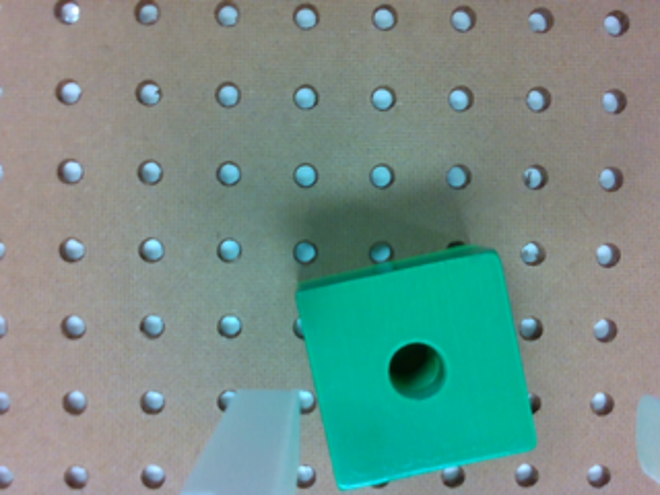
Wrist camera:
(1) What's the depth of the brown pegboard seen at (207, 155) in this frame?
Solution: About 20.7 cm.
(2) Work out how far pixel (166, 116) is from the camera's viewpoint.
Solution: About 20.5 cm.
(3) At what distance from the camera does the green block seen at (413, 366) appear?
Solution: About 20.4 cm.
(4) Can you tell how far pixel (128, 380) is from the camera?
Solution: About 21.0 cm.
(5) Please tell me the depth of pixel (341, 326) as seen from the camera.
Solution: About 18.1 cm.
